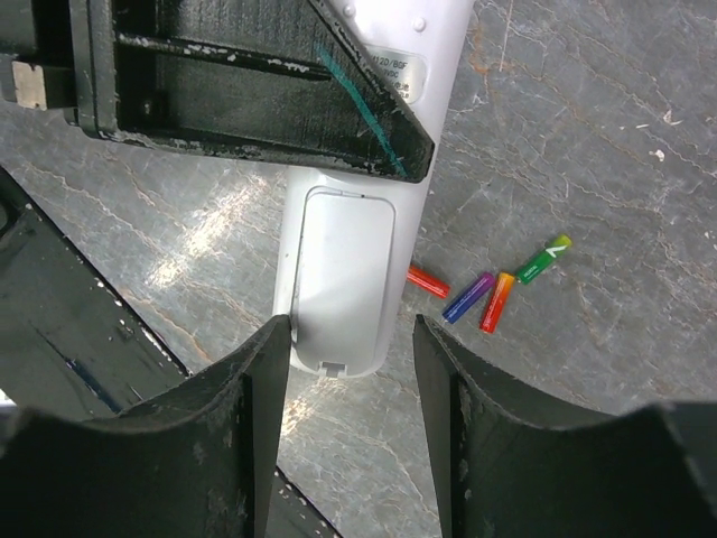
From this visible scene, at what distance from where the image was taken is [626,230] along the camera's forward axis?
30.0 cm

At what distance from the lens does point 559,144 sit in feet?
0.97

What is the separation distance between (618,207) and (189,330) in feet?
1.04

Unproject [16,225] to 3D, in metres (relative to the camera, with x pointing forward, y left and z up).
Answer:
(0.316, 0.248, 0.032)

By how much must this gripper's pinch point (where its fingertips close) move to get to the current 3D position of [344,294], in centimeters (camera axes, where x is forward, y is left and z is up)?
(-0.8, 0.2, 1.0)

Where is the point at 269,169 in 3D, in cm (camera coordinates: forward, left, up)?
(30.6, 6.1, 7.0)

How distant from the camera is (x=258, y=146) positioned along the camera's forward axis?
0.375ft

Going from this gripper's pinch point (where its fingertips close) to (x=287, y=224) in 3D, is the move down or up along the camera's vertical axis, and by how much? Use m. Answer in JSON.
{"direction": "up", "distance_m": 0.033}

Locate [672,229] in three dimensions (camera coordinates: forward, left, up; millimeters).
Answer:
(299, -218, 28)

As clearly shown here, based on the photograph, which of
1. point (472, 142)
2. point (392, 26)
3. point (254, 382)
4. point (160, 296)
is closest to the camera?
point (254, 382)

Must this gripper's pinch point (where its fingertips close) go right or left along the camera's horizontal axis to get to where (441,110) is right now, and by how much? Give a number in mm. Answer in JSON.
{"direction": "right", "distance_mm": 27}

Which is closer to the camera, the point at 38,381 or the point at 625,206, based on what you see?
the point at 625,206

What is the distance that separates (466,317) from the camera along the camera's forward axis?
31.1 centimetres

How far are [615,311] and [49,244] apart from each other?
1.344 feet

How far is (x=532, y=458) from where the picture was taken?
0.05 meters

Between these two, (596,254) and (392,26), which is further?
(596,254)

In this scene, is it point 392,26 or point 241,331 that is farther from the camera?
point 241,331

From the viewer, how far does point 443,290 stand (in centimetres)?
30.0

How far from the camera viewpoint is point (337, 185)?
13.0 centimetres

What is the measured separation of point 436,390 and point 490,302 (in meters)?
0.21

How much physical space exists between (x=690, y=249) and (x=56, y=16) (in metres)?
0.36

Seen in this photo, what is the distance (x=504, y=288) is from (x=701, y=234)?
0.14 m

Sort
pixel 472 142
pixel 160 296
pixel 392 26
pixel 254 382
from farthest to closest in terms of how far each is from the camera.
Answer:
pixel 160 296, pixel 472 142, pixel 392 26, pixel 254 382

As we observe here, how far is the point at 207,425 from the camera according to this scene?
6.4cm

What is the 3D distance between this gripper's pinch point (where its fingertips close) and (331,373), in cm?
1.9

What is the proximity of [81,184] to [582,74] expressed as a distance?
357 mm

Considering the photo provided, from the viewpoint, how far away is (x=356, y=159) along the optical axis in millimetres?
118
